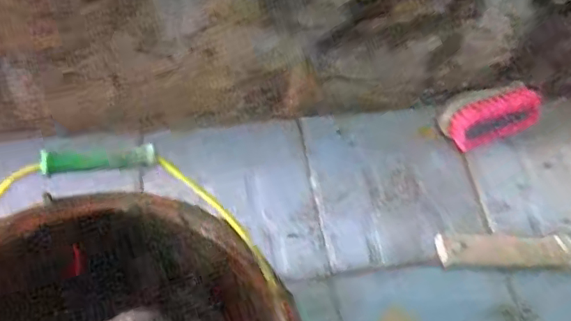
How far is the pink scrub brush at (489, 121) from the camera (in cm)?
68.7
